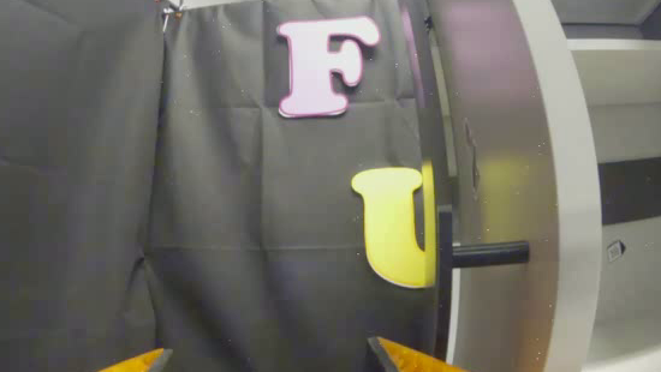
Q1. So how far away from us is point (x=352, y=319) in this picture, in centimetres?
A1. 84 centimetres

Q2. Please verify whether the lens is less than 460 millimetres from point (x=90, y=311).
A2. No

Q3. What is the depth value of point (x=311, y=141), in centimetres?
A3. 94 centimetres

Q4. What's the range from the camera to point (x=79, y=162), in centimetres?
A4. 72 centimetres

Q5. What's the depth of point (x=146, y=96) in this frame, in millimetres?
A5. 967 millimetres

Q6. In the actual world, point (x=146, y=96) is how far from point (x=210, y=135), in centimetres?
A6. 24 centimetres

